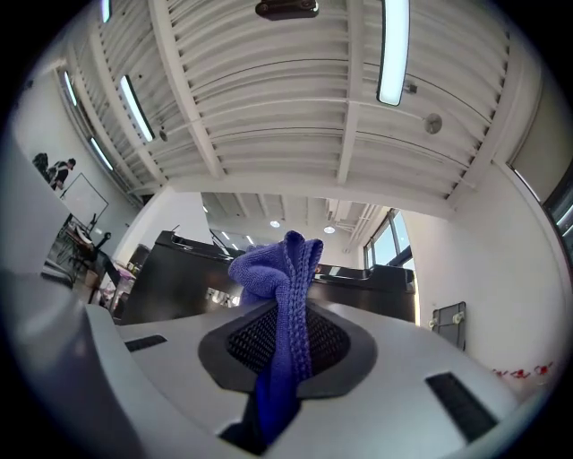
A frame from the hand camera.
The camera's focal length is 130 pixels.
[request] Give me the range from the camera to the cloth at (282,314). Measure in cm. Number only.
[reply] 8.4
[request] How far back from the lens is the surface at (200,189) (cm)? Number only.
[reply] 220.3
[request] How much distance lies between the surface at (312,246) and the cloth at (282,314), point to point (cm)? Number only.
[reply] 5.5
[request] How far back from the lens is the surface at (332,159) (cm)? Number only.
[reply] 160.2
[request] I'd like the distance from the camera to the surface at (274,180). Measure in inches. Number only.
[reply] 75.2
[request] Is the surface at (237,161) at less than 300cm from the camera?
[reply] yes
